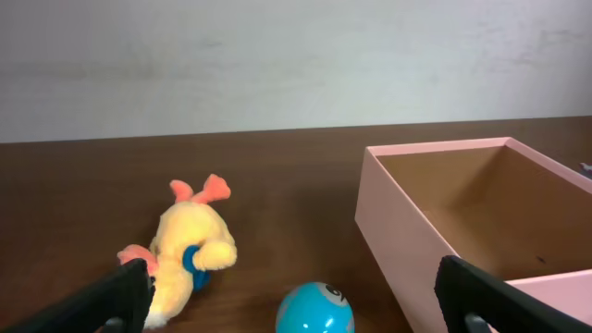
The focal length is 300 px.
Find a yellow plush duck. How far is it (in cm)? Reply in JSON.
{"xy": [190, 250], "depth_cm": 26.4}
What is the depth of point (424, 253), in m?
0.233
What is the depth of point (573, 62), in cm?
68.1
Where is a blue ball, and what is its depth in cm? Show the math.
Location: (314, 308)
Edge pixels: (279, 307), (351, 307)
Size in the image = 351 - 279 = 72 px
Real size ≈ 5.2 cm
Depth = focal length × real size / size in the image = 300 × 5.2 / 72 = 21.7 cm
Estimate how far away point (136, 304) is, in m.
0.087
